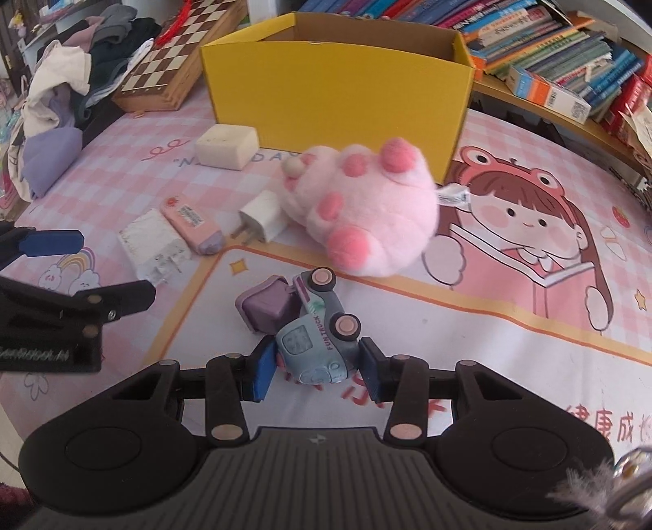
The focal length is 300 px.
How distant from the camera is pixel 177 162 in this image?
293mm

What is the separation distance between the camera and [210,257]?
0.718 feet

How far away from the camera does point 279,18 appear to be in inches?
11.51

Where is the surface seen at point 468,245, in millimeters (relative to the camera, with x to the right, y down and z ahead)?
(120, -21, 217)

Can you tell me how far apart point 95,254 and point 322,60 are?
0.258 meters

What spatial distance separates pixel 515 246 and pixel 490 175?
0.096m

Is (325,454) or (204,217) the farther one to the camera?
(204,217)

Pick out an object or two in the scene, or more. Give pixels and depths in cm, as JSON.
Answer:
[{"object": "cartoon girl", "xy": [525, 228], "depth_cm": 22.7}]

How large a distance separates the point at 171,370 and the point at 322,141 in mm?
242

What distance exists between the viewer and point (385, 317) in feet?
0.614

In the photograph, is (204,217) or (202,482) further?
(204,217)

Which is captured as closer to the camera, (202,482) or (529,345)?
(202,482)

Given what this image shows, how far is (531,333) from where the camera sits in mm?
173

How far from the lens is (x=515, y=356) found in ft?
0.541

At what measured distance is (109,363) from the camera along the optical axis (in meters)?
0.172

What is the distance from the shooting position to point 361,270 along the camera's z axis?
0.163 m

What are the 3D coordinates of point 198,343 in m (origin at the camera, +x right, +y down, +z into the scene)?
(-0.074, 0.046, 0.181)

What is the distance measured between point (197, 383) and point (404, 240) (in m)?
0.127
